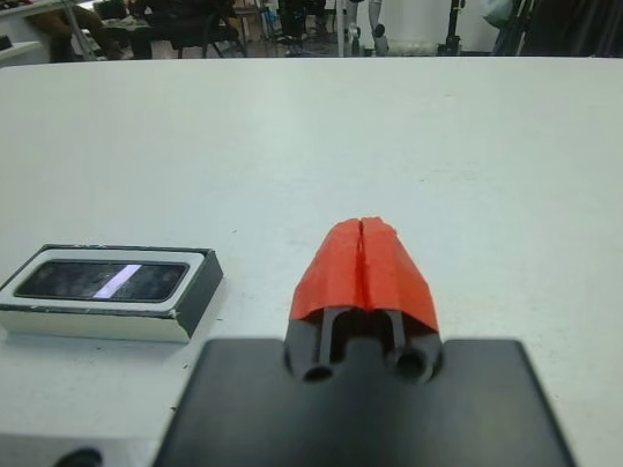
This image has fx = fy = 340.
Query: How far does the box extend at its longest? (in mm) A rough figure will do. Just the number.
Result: 106
